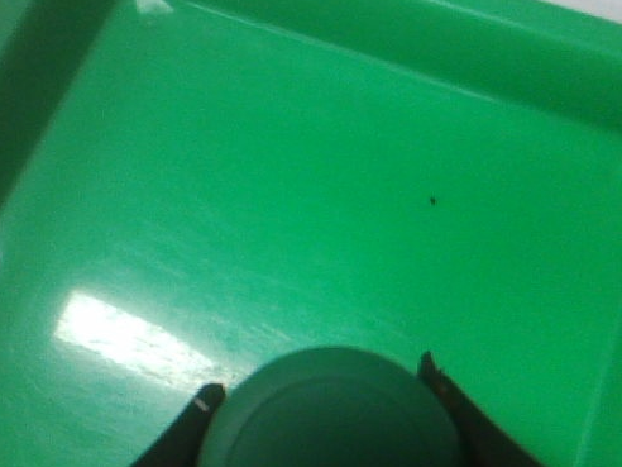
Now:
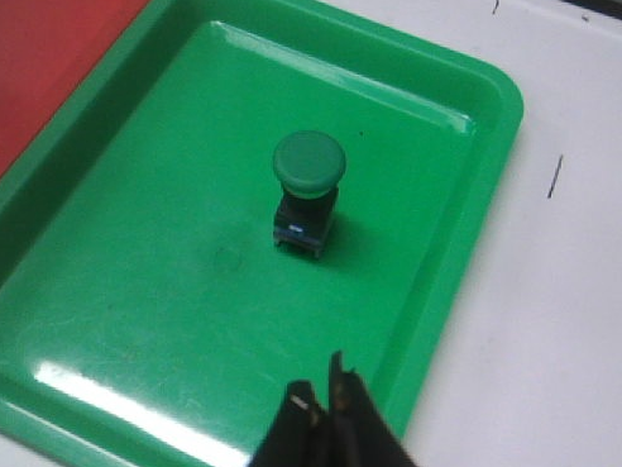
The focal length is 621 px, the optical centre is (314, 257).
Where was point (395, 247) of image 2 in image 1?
hidden
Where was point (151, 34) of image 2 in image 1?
[13, 48]
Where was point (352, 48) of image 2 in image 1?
[402, 27]
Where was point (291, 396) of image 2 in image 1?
on the gripper
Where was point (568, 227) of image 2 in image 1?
out of view
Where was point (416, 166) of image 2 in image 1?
[543, 264]
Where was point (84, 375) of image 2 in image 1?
out of view
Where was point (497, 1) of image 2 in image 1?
out of view
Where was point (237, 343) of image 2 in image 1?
out of view
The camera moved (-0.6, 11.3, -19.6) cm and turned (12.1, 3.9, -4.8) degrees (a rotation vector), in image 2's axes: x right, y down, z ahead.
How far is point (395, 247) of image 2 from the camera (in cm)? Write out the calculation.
Same point in image 1: hidden, so can't triangulate
Depth by eye ≈ 37.9 cm
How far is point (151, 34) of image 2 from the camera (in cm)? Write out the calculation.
Same point in image 1: (13, 48)
Lens distortion: small
With the camera's turn undone = (13, 48) rotated by (-12.1, -3.9, 4.8) degrees = (-11, 156)
Parallax in x = -11 - 151 = -162 px
Pixels from centre = -11 - 314 = -325 px
Depth = (focal length × move right - pixels from centre × move ahead) / parallax = (621 × (-0.6) - (-325) × (-19.6)) / (-162) = (-372.6 - 6370) / (-162) = -6742.6 / (-162) = 41.6 cm
